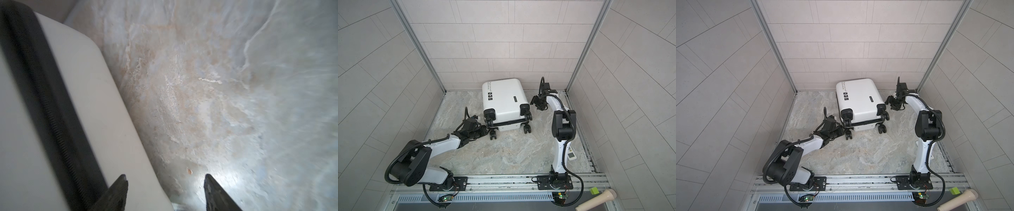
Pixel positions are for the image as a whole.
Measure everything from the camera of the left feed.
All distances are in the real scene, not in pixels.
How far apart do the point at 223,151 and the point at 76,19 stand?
12.79 inches

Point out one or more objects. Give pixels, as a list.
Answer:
- zipper band (45, 109)

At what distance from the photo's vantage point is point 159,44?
161 millimetres

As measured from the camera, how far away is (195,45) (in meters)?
0.142

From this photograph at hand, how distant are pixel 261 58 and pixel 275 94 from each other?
36mm

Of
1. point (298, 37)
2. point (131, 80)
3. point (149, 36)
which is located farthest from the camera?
point (131, 80)

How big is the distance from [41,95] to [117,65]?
0.122 metres

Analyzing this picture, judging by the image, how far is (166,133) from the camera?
0.613ft

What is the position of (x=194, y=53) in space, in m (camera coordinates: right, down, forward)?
(0.039, -0.068, 0.144)

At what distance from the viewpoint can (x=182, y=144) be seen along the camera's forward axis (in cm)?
17.8

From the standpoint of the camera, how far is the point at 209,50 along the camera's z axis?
5.36 inches

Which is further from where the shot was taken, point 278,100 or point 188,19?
point 188,19

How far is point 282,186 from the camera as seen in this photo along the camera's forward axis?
0.434 ft

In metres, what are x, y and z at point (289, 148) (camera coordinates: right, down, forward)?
(0.132, 0.034, 0.123)

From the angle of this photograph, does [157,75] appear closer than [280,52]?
No

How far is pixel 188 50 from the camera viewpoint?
0.480 feet

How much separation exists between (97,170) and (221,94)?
15.4 centimetres

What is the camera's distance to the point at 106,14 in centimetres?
18.9
